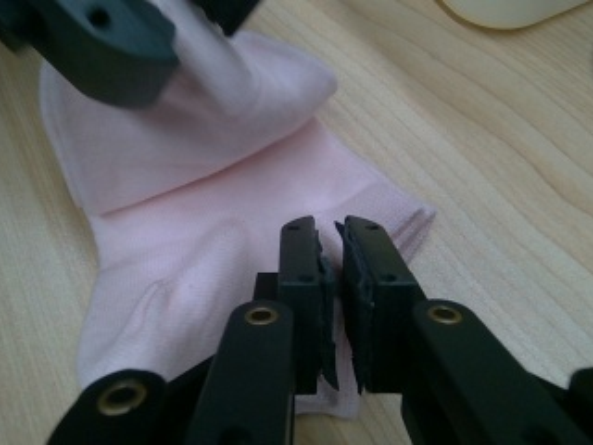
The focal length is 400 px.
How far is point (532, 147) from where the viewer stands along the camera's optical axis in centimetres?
13.9

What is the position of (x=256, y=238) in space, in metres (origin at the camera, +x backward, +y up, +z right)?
(-0.110, -0.004, -0.011)

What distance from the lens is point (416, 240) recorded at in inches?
4.71

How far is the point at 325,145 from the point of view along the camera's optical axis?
12.8 centimetres

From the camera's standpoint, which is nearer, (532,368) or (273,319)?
(273,319)

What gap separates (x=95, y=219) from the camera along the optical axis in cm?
11.9

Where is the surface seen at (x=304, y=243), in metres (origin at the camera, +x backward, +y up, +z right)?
(-0.080, -0.004, 0.002)

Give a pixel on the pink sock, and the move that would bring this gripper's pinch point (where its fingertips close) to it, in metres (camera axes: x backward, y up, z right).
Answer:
(210, 223), offset (0.000, 0.006, -0.033)

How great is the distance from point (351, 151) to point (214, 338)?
2.93 inches

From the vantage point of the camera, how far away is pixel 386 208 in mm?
114

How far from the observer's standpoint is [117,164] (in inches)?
4.60

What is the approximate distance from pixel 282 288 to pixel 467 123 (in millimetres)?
110

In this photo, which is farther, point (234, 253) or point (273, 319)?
point (234, 253)

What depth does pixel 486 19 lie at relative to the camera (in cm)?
15.5

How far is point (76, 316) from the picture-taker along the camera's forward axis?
11.7 centimetres

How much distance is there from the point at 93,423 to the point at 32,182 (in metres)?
0.12

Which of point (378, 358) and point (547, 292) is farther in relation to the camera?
point (547, 292)

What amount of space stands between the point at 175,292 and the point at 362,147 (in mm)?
80
